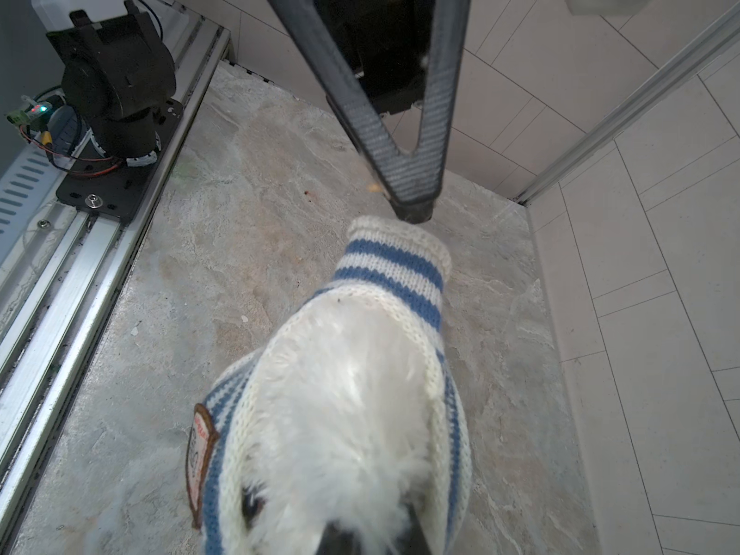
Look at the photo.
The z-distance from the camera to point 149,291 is 34.9 cm.
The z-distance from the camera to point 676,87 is 59.5 cm.
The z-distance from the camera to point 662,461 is 45.5 cm.
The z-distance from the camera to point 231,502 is 9.5 cm.
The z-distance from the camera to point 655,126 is 60.9 cm.
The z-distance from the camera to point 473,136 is 72.5 cm.
